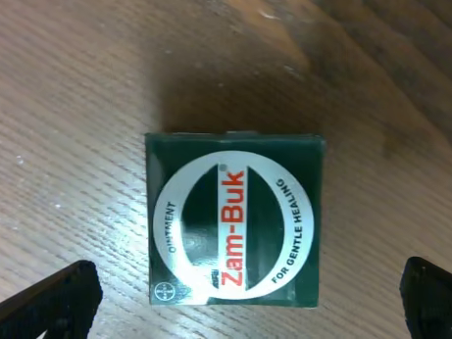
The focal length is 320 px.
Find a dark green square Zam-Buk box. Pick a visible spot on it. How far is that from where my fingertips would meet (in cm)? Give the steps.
Where the fingertips would meet: pixel (239, 276), depth ≈ 9.5 cm
Dark green square Zam-Buk box: pixel (234, 181), depth ≈ 10.9 cm
Forward = object depth - fingertip depth = 10.9 - 9.5 = 1.4 cm
Right of the fingertips ≈ -0.2 cm
Down from the fingertips ≈ -2.7 cm
Straight-line distance = √(forward² + right² + down²) = √(1.4² + (-0.2)² + (-2.7)²) = 3.0 cm
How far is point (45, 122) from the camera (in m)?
0.131
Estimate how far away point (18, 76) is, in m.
0.127
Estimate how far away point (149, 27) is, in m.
0.125
